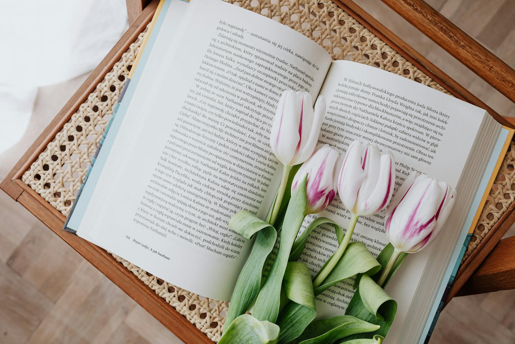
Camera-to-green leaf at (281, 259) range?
The z-distance from the camera to the green leaf at (281, 259) is 0.421 m.
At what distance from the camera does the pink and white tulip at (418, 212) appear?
In camera coordinates, the pink and white tulip at (418, 212) has a depth of 0.402 m.
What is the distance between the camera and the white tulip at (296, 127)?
From where the picture was taken, the white tulip at (296, 127) is about 0.406 m away.
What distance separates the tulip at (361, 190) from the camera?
The camera is separated from the tulip at (361, 190) by 0.401 m.
